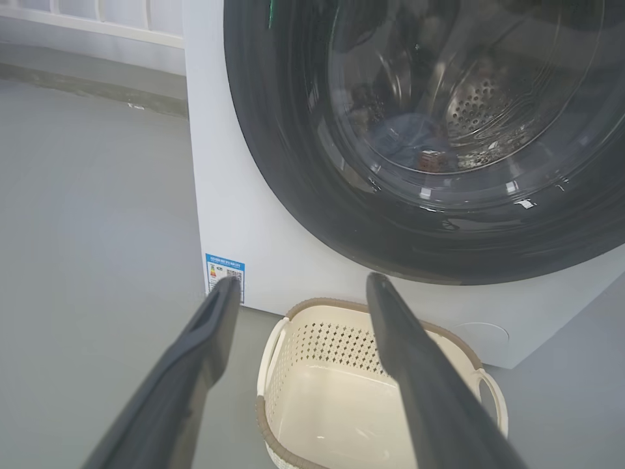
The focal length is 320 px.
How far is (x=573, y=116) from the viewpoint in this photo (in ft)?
1.075

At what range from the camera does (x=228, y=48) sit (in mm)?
289

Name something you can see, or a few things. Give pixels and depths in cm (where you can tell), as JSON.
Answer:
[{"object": "label", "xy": [224, 270]}, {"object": "clothes", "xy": [403, 137]}, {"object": "basket", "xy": [338, 346], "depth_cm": 52.1}]

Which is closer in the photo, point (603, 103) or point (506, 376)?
point (603, 103)

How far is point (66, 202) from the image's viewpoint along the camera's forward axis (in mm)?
682

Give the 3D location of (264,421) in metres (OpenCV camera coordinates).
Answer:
(-0.050, 0.197, 0.336)

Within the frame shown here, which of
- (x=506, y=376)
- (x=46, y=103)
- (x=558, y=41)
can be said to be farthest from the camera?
(x=46, y=103)

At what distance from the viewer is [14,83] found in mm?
934

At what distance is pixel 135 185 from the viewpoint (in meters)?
0.748

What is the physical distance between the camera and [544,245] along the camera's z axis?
34.8 cm

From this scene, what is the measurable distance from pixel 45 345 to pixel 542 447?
31.03 inches

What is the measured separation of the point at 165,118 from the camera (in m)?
0.971

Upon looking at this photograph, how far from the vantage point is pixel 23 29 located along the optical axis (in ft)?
3.195

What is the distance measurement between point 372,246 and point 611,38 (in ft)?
1.006

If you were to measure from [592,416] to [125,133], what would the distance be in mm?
1225

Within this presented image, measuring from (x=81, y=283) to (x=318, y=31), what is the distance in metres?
0.577

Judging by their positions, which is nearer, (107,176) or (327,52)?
(327,52)

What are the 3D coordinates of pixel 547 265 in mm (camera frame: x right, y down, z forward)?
(268, 36, 358)
